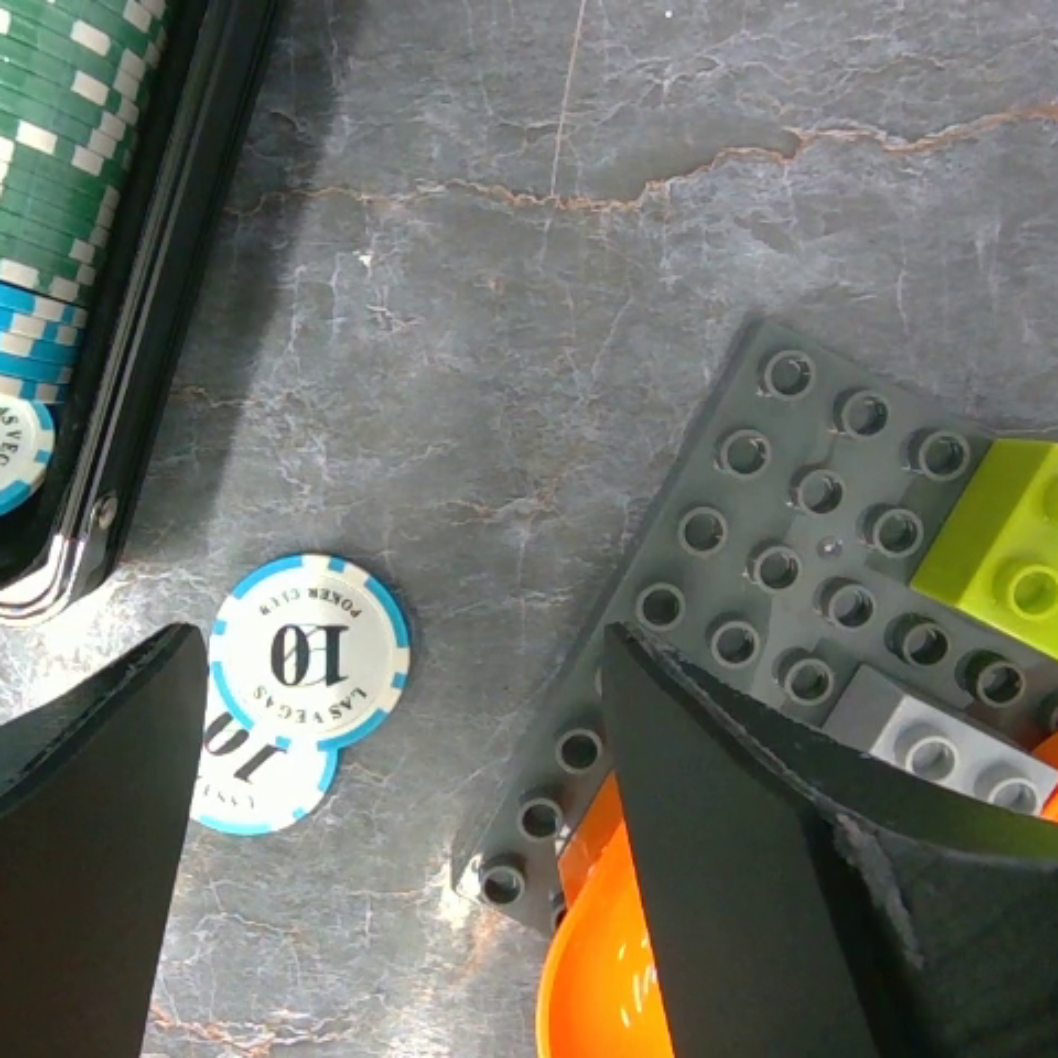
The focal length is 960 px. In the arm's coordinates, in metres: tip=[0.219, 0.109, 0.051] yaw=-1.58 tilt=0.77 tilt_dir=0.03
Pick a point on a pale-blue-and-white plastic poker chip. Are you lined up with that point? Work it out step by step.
Pale-blue-and-white plastic poker chip: at (309, 638)
Spot straight below the gripper: (417, 590)
Error right in the picture ≈ -0.021 m
Error up in the picture ≈ -0.009 m
Picture right, in the arm's axes = (cos(yaw), sin(yaw)) = (cos(-1.58), sin(-1.58)) = (-0.009, -1.000)
Picture up, in the arm's axes = (-sin(yaw), cos(yaw)) = (1.000, -0.009)
Move = error right × picture right + error up × picture up = -0.021 × (-0.009, -1.000) + (-0.009) × (1.000, -0.009) = (-0.009, 0.021) m
Target = tip + move = (0.219, 0.109) + (-0.009, 0.021) = (0.210, 0.130) m
Distance to move = √((-0.009)² + 0.021²) = 0.023 m
Lined up (within 0.02 m)? 0.023 ≥ 0.02, so no
